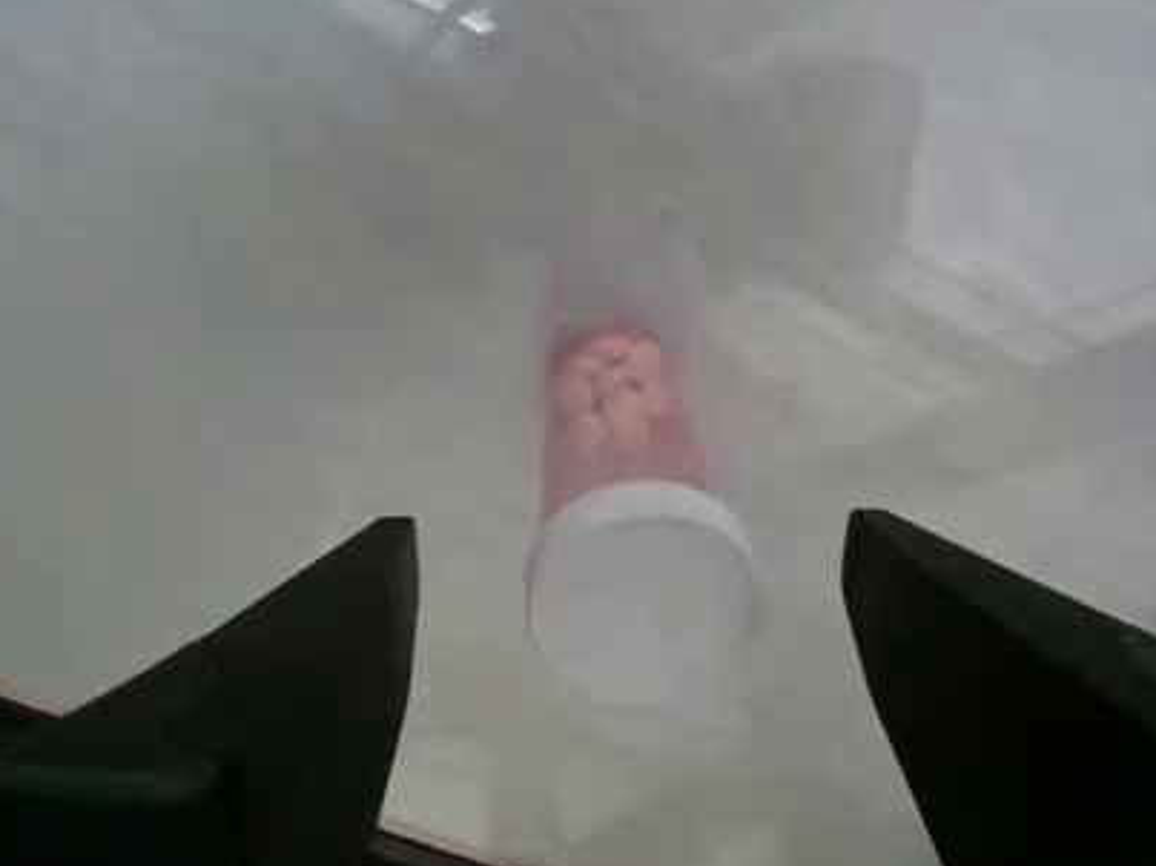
How wide is the small pink-filled bottle where the fingers would close on it?
Around 0.8in, I'd say.

